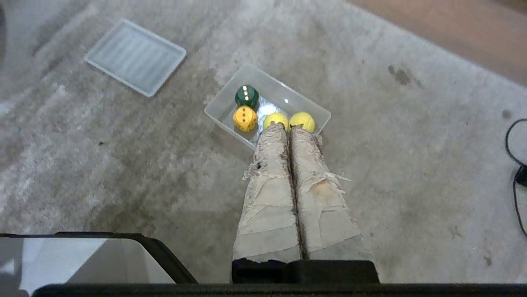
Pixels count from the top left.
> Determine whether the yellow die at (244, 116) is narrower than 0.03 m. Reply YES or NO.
NO
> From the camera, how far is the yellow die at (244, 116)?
~669 mm
